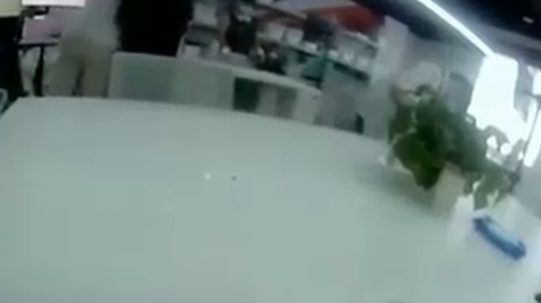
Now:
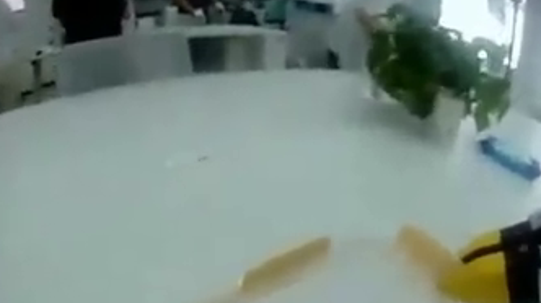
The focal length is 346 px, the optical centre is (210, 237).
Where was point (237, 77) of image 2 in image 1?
[268, 120]
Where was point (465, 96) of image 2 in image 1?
[469, 177]
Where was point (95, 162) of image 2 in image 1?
[139, 158]
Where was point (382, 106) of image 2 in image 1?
[394, 173]
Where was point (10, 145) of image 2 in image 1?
[60, 126]
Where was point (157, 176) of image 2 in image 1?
[192, 183]
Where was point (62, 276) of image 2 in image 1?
[104, 236]
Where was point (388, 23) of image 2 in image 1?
[414, 100]
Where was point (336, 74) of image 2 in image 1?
[359, 137]
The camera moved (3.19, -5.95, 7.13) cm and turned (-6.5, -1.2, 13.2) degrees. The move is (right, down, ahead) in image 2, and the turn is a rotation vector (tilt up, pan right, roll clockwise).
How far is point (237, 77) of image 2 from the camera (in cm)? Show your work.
Match in image 1: (268, 120)
Lens distortion: too large to triangulate
Depth by eye ≈ 102.3 cm
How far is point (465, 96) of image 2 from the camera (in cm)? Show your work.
Match in image 1: (469, 177)
Lens distortion: too large to triangulate
Depth by eye ≈ 56.2 cm
